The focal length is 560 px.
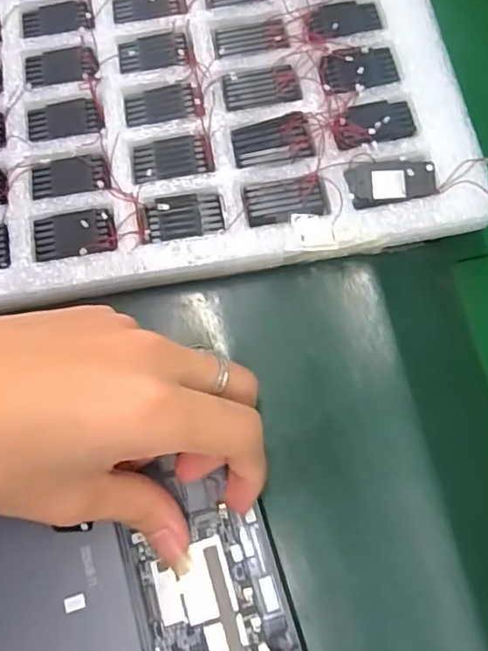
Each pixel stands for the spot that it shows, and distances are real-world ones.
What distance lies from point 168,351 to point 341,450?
0.122 meters

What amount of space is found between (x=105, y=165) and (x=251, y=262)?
9.4 centimetres

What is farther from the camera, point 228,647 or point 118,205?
point 118,205

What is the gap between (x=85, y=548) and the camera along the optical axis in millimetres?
261

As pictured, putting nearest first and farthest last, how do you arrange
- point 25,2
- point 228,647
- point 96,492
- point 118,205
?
point 96,492
point 228,647
point 118,205
point 25,2

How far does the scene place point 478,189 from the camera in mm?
270

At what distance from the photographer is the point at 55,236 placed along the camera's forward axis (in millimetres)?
281

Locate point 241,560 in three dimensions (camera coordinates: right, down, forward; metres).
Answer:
(-0.002, 0.098, 0.258)

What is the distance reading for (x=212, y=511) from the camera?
0.261 meters

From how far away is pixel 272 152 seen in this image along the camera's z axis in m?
0.286

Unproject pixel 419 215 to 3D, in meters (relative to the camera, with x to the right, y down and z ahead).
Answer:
(0.086, -0.056, 0.274)

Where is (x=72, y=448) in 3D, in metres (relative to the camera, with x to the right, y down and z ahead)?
(-0.056, 0.038, 0.188)

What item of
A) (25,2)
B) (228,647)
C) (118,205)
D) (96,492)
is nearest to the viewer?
(96,492)

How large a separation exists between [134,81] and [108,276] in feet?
0.371

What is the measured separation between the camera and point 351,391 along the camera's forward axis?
29.6 centimetres

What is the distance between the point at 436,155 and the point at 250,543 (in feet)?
0.677

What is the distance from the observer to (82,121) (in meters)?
0.290

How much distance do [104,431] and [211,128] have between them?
0.174m

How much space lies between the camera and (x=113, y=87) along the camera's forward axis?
0.294 metres

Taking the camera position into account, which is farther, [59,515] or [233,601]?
[233,601]

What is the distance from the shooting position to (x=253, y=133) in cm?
28.7

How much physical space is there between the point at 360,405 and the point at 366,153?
12.9 centimetres

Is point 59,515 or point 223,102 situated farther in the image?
point 223,102
